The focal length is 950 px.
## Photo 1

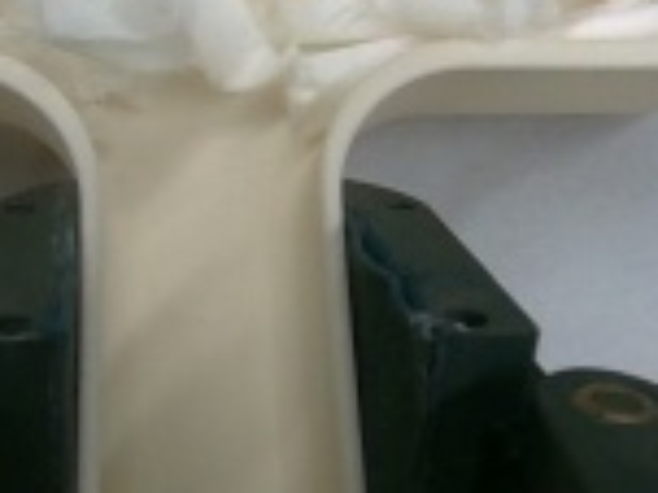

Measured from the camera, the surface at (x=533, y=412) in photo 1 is 2.9 in away.
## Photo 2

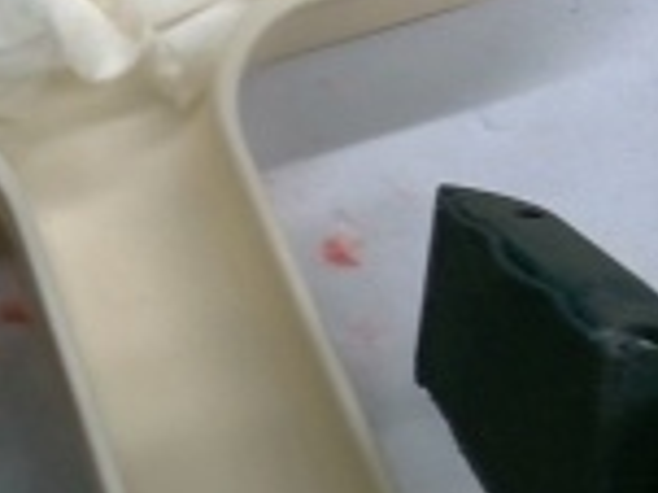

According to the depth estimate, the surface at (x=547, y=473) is 3.2 in from the camera.
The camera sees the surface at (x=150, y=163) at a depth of 4.5 in.
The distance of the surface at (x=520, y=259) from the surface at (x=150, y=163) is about 1.9 in.
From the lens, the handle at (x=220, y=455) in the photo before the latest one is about 3.6 in away.
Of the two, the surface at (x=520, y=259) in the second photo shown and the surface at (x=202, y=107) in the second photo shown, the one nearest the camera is the surface at (x=520, y=259) in the second photo shown.
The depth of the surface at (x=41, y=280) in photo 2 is 3.9 in.
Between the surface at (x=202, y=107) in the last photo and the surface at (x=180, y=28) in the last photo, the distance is 0.4 in.
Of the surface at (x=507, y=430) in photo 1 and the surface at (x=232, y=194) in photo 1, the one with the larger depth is the surface at (x=232, y=194) in photo 1.
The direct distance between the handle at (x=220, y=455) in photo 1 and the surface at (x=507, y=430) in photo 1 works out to 1.1 in.
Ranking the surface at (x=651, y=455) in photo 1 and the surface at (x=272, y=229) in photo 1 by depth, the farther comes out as the surface at (x=272, y=229) in photo 1.
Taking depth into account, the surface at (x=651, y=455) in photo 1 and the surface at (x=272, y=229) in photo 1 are 1.7 in apart.
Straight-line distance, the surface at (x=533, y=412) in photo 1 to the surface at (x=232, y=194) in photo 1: 1.6 in.
